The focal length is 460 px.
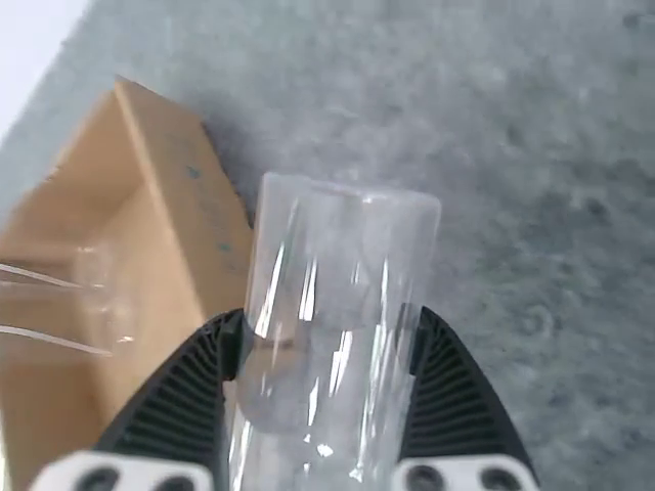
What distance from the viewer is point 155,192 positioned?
0.645ft

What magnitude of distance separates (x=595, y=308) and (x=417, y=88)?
0.115 metres

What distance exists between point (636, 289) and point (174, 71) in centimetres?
29.2

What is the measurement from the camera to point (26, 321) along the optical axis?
274 mm

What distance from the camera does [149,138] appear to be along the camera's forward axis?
22.1 centimetres

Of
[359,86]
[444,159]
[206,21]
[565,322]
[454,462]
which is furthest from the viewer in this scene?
[206,21]

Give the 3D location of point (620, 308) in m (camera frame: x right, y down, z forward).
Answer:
(0.089, 0.019, 0.145)

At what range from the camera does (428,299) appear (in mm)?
180

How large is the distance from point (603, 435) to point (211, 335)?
12.0cm

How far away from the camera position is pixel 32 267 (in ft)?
0.960

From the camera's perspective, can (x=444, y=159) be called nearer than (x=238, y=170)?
Yes

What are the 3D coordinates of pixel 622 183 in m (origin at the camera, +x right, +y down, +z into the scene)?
(0.094, -0.021, 0.152)

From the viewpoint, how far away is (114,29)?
372 millimetres

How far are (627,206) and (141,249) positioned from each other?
0.249 metres

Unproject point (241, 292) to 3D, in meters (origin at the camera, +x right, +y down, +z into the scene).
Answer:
(-0.040, 0.019, 0.190)

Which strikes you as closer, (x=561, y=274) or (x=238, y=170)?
(x=561, y=274)

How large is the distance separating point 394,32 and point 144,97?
0.133 m

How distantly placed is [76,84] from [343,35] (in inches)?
10.56

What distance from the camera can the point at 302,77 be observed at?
244 mm

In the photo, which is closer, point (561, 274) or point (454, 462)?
point (454, 462)

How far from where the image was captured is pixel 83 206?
10.86 inches

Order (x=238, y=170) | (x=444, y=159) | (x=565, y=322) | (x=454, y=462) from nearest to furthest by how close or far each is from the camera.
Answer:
(x=454, y=462) < (x=565, y=322) < (x=444, y=159) < (x=238, y=170)

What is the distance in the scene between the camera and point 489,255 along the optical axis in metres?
0.170
